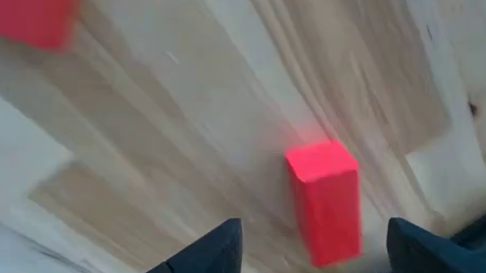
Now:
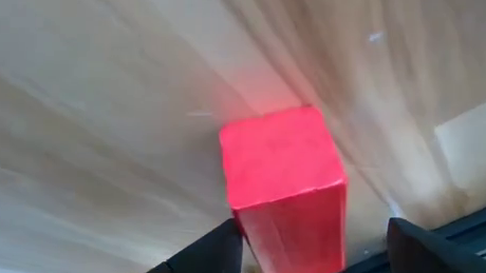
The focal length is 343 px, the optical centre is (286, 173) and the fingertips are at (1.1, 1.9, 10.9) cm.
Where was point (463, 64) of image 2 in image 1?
[412, 115]
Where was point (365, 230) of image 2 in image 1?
[374, 247]
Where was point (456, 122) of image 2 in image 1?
[419, 154]
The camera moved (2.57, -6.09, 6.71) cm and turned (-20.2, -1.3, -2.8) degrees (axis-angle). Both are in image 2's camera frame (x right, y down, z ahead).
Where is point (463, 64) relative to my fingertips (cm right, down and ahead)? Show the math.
Same point in image 1: (412, 115)
Lens distortion: small
Without the rotation = (412, 115) rotated by (20.2, 1.3, 2.8) degrees = (445, -17)
Disparity in y = -17 - 64 = -81 px
Pixels from centre = -17 - 173 = -190 px
Depth = (focal length * move down - pixels from centre * move ahead) / disparity = (343 * (-6.09) - (-190) * 6.71) / (-81) = (-2088.87 - (-1274.9)) / (-81) = -813.97 / (-81) = 10.0 cm
Right of the camera = (x - centre x) * depth / focal length = (463 - 286) * 10.0 / 343 = 5.2 cm
Down from the camera = (y - centre y) * depth / focal length = (64 - 173) * 10.0 / 343 = -3.2 cm
From the fingertips = (right, down, depth) - fingertips = (5.2, -3.2, 10.0) - (1.1, 1.9, 10.9) = (4.1, -5.1, -0.9) cm
Between the fingers? no
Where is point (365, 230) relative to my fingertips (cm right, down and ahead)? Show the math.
Same point in image 1: (374, 247)
Lens distortion: small
Without the rotation = (374, 247) rotated by (20.2, 1.3, 2.8) degrees = (380, 129)
Disparity in y = 129 - 230 = -101 px
Pixels from centre = 129 - 173 = -44 px
Depth = (focal length * move down - pixels from centre * move ahead) / disparity = (343 * (-6.09) - (-44) * 6.71) / (-101) = (-2088.87 - (-295.24)) / (-101) = -1793.63 / (-101) = 17.8 cm
Right of the camera = (x - centre x) * depth / focal length = (365 - 286) * 17.8 / 343 = 4.1 cm
Down from the camera = (y - centre y) * depth / focal length = (230 - 173) * 17.8 / 343 = 3.0 cm
From the fingertips = (right, down, depth) - fingertips = (4.1, 3.0, 17.8) - (1.1, 1.9, 10.9) = (3.0, 1.1, 6.9) cm
Between the fingers? no
